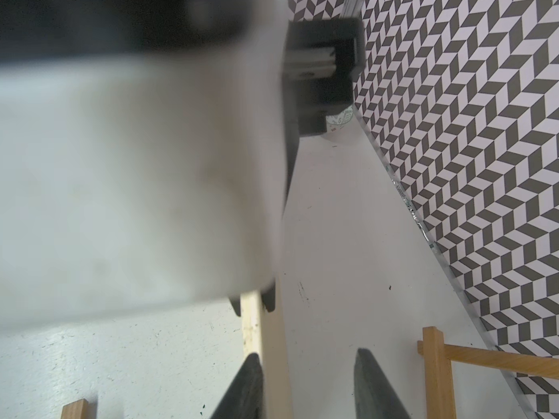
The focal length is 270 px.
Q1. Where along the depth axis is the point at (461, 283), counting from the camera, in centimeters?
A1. Around 47.3 centimeters.

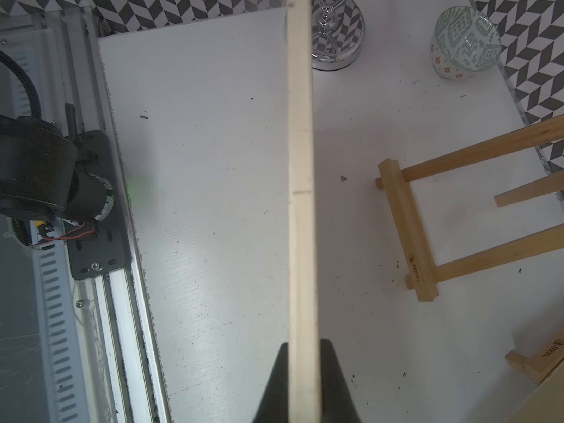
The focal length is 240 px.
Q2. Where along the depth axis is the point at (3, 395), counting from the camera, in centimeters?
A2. Around 28.8 centimeters.

